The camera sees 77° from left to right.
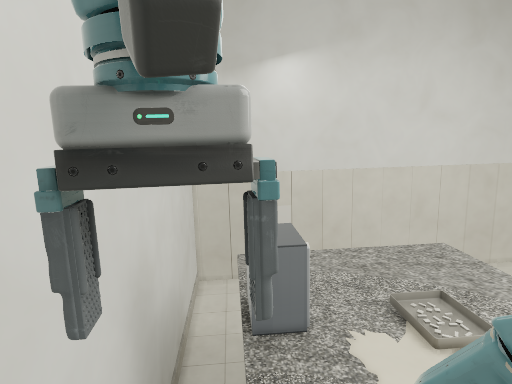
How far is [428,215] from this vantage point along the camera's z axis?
10.598 ft

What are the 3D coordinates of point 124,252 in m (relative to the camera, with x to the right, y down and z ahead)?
(-0.436, 0.201, 1.064)

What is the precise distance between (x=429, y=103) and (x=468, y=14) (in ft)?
2.78

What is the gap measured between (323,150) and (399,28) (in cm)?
128.0

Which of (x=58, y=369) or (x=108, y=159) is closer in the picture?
(x=108, y=159)

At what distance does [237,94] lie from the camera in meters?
0.16

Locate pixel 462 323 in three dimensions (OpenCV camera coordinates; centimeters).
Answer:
(68.1, 43.3, 105.7)

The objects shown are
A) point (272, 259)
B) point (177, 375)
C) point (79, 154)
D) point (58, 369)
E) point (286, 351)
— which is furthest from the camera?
point (177, 375)

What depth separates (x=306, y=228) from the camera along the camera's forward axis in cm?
314.5

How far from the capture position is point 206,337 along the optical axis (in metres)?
2.25

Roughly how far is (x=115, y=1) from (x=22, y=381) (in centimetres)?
65.2

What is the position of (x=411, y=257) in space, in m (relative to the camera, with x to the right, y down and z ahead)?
(0.802, 0.338, 1.653)

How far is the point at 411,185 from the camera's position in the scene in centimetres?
316.2

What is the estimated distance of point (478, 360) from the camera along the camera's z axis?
0.30 meters

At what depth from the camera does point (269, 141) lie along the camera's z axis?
297.5 centimetres

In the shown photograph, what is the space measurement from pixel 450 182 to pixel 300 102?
171.0 centimetres

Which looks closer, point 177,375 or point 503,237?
point 177,375

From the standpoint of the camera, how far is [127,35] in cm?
9.0

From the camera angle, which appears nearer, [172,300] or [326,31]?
[172,300]

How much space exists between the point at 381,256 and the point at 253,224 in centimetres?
166.6

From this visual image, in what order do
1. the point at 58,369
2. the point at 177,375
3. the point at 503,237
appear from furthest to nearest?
1. the point at 503,237
2. the point at 177,375
3. the point at 58,369

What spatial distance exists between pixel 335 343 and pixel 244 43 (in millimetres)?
2568

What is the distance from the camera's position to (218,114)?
0.16 m
